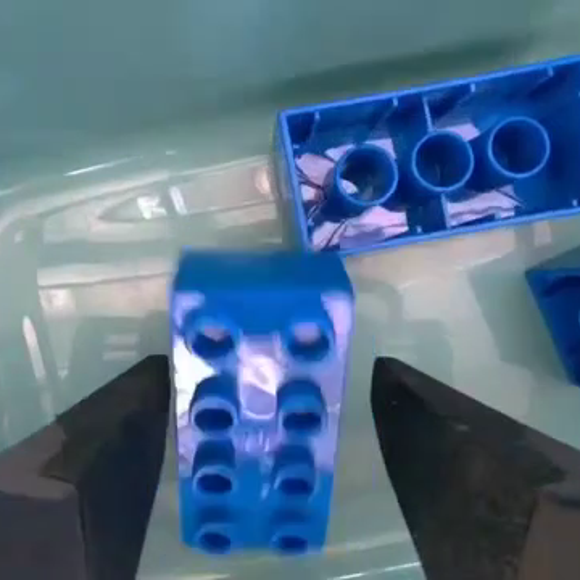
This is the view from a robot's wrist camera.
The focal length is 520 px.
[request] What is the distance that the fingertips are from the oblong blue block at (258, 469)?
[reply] The gap between the jaw tips and the oblong blue block at (258, 469) is about 2.1 cm.
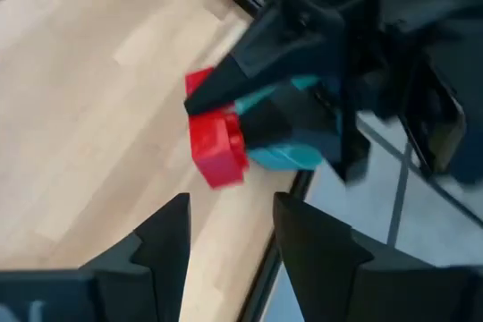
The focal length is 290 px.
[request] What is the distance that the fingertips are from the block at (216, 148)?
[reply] The gap between the jaw tips and the block at (216, 148) is about 3.9 cm.
